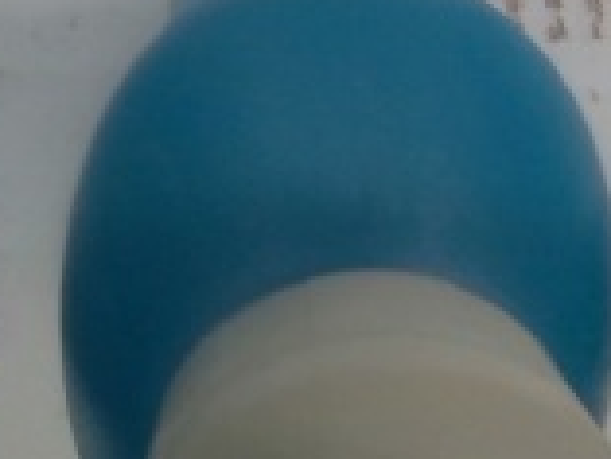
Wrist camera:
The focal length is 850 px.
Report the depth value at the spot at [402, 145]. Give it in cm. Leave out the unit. 8.6
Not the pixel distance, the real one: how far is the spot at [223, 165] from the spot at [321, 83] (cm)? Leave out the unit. 1.3
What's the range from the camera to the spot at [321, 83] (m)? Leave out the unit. 0.087
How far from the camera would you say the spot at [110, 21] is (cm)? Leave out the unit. 22.2
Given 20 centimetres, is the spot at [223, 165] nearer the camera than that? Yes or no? Yes.
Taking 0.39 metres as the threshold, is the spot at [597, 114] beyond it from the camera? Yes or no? No.
